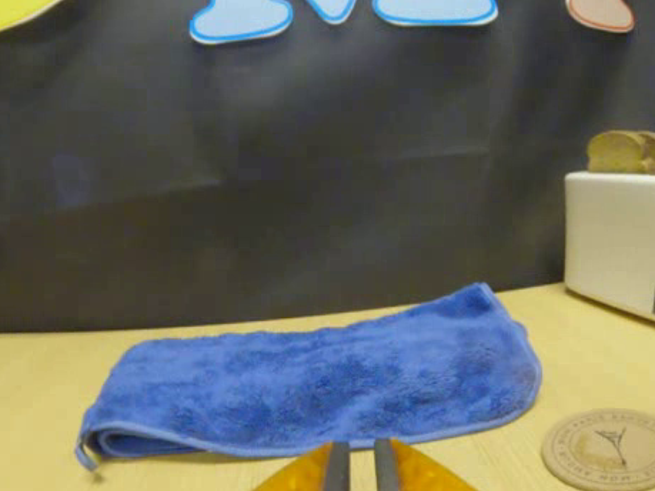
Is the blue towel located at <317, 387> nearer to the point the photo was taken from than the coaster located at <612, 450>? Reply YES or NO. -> NO
